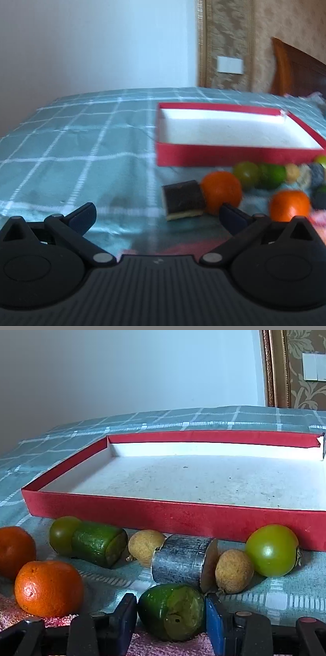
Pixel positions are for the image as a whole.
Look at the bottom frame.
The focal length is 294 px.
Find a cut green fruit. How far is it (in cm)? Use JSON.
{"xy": [173, 611], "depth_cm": 12.9}
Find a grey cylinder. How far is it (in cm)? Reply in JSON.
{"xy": [182, 564], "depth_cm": 17.0}
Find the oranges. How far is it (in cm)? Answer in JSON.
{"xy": [49, 589], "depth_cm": 15.9}
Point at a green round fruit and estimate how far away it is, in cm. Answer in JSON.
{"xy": [272, 550], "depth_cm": 17.2}
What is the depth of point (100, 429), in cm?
62.1
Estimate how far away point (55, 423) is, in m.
0.988
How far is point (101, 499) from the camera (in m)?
0.246
